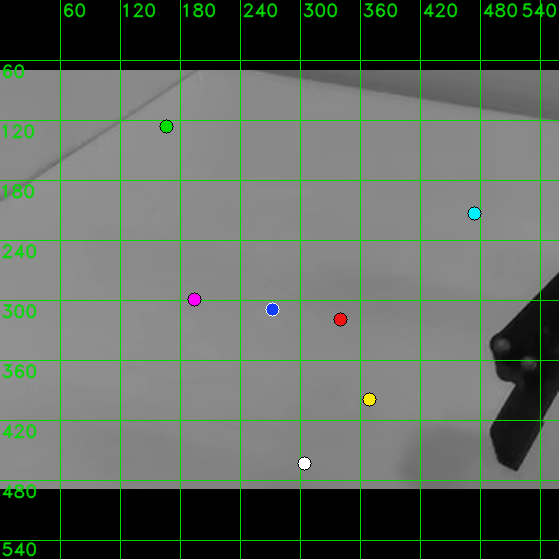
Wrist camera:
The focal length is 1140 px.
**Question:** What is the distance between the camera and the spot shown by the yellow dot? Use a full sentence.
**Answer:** The depth at the spot shown by the yellow dot is 0.54m.

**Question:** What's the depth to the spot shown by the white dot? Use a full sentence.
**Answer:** From the viewpoint of this photo, the spot shown by the white dot is 0.50m away.

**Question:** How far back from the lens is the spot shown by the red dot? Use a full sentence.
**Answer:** The depth at the spot shown by the red dot is 0.61m.

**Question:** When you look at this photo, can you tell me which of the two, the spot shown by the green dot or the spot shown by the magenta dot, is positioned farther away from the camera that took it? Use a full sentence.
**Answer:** From the camera's viewpoint, the farther of the spot shown by the green dot and the spot shown by the magenta dot is the spot shown by the green dot.

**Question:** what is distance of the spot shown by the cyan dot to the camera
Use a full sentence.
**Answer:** From the lens, the spot shown by the cyan dot is about 0.74m away.

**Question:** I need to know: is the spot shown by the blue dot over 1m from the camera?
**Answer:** no

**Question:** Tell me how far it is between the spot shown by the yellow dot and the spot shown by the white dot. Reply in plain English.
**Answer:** Straight-line distance, the spot shown by the yellow dot to the spot shown by the white dot: 0.06m.

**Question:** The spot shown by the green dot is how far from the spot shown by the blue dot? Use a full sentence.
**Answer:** The Euclidean distance from the spot shown by the blue dot to the spot shown by the green dot measures 0.27m.

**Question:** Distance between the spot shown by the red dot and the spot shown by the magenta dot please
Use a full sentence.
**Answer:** The distance of the spot shown by the red dot from the spot shown by the magenta dot is about 0.08m.

